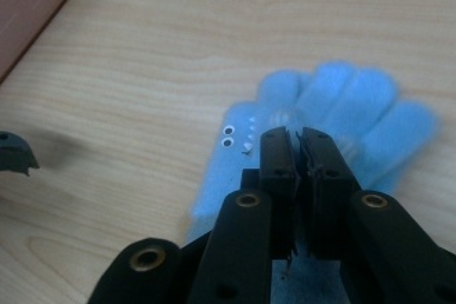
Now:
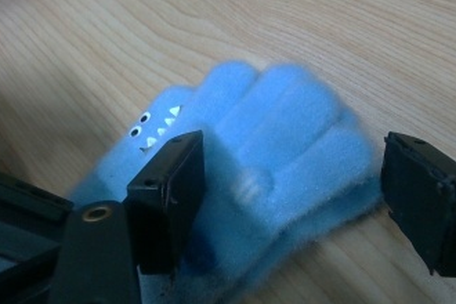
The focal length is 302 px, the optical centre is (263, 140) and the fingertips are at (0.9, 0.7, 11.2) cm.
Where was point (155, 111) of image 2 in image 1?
[236, 123]
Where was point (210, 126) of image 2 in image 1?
[291, 119]
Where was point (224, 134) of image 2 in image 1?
[305, 122]
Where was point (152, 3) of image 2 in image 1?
[157, 61]
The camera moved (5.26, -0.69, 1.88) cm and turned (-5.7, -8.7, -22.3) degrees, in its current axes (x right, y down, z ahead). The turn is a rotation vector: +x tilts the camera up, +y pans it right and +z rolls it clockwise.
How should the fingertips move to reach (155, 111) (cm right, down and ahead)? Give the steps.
In image 1: (236, 123)
Lens distortion: small
With the camera's turn undone = (236, 123) rotated by (5.7, 8.7, 22.3) degrees = (295, 93)
Parallax in x = 295 - 155 = 140 px
Pixels from centre = 295 - 263 = 32 px
Depth = (focal length × move right - pixels from centre × move ahead) / parallax = (302 × 5.26 - 32 × 1.88) / 140 = (1588.52 - 60.16) / 140 = 1528.36 / 140 = 10.9 cm
Right of the camera = (x - centre x) × depth / focal length = (155 - 263) × 10.9 / 302 = -3.9 cm
Down from the camera = (y - centre y) × depth / focal length = (111 - 140) × 10.9 / 302 = -1.0 cm
From the fingertips = (right, down, depth) - fingertips = (-3.9, -1.0, 10.9) - (0.9, 0.7, 11.2) = (-4.8, -1.7, -0.3) cm
If I closed now, would that point be between the fingertips? maybe
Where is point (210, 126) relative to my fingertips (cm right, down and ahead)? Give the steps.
In image 1: (291, 119)
Lens distortion: small
With the camera's turn undone = (291, 119) rotated by (5.7, 8.7, 22.3) degrees = (350, 110)
Parallax in x = 350 - 210 = 140 px
Pixels from centre = 350 - 263 = 87 px
Depth = (focal length × move right - pixels from centre × move ahead) / parallax = (302 × 5.26 - 87 × 1.88) / 140 = (1588.52 - 163.56) / 140 = 1424.96 / 140 = 10.2 cm
Right of the camera = (x - centre x) × depth / focal length = (210 - 263) × 10.2 / 302 = -1.8 cm
Down from the camera = (y - centre y) × depth / focal length = (126 - 140) × 10.2 / 302 = -0.5 cm
From the fingertips = (right, down, depth) - fingertips = (-1.8, -0.5, 10.2) - (0.9, 0.7, 11.2) = (-2.7, -1.2, -1.0) cm
If I closed now, would that point be between the fingertips? maybe
